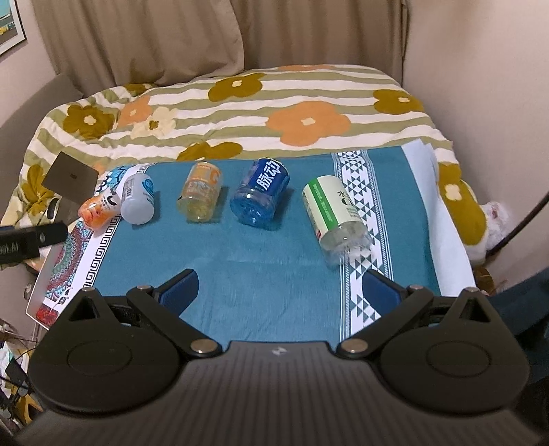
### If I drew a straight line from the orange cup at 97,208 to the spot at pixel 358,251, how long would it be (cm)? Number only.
44.0

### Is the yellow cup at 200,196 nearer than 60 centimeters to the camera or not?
Yes

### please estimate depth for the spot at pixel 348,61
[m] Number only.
1.243

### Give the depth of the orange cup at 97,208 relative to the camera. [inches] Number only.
14.9

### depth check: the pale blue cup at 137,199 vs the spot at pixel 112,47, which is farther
spot at pixel 112,47

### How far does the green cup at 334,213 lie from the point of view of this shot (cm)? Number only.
30.0

